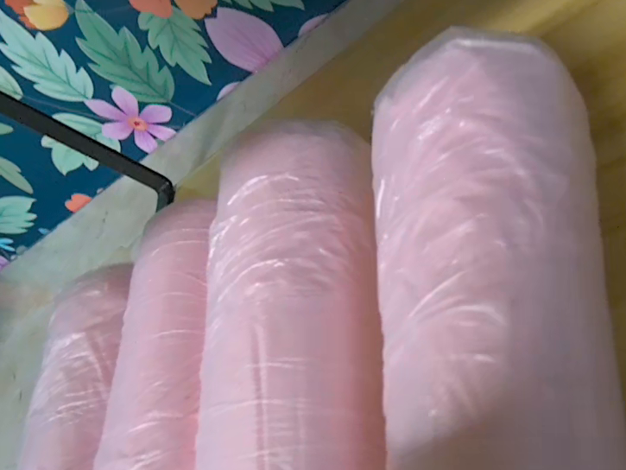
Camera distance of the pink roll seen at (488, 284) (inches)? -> 3.7 in or so.
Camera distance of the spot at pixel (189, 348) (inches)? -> 7.3 in or so.
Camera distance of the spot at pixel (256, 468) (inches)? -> 5.3 in or so.
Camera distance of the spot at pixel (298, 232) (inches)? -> 6.5 in or so.
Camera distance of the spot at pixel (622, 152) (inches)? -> 5.5 in or so.
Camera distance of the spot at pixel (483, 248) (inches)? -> 3.8 in or so.
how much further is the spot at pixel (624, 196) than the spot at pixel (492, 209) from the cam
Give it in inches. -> 1.4 in more distance.
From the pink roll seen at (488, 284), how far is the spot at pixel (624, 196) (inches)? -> They're about 2.6 in apart.
